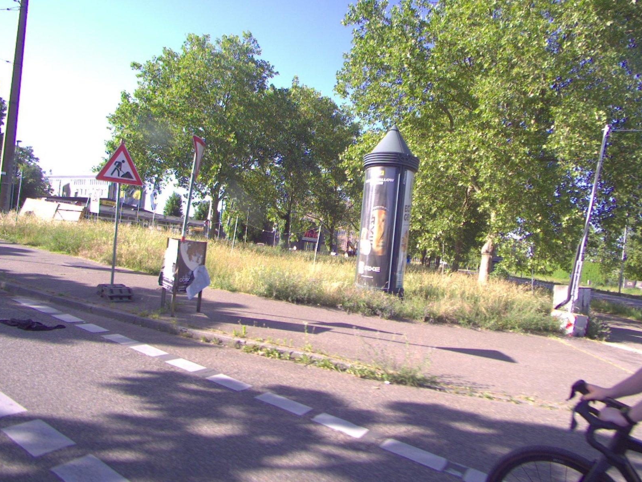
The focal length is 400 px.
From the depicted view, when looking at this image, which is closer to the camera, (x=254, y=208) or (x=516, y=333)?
(x=516, y=333)

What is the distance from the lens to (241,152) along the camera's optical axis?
2873cm

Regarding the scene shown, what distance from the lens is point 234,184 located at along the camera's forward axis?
27.4 meters

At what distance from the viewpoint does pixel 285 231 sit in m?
43.9

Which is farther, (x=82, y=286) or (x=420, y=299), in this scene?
(x=420, y=299)

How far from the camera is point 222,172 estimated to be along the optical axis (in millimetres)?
27075

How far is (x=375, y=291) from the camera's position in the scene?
10.7m

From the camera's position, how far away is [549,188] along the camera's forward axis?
15995 millimetres

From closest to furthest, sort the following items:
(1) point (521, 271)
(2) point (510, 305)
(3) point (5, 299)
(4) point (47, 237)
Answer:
(3) point (5, 299) → (2) point (510, 305) → (4) point (47, 237) → (1) point (521, 271)

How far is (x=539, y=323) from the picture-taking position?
10.6 metres

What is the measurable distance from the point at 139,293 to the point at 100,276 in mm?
2374

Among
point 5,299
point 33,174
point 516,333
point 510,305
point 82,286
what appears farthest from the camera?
point 33,174

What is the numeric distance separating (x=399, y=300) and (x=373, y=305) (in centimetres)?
127

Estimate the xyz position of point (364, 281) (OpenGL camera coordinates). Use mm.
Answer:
(1247, -1104, -11126)

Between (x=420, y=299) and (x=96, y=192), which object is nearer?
(x=420, y=299)

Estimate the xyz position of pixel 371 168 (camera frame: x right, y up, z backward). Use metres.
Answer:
(1.51, 2.10, -11.89)

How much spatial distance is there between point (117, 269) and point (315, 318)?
683 centimetres

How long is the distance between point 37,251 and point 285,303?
10114mm

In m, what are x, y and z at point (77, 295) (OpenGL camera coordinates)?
(-4.64, -1.01, -7.66)

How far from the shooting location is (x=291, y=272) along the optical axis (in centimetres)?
1081

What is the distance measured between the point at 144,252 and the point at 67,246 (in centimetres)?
404

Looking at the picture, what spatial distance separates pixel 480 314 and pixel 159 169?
29.5 meters

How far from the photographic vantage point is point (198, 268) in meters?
7.20
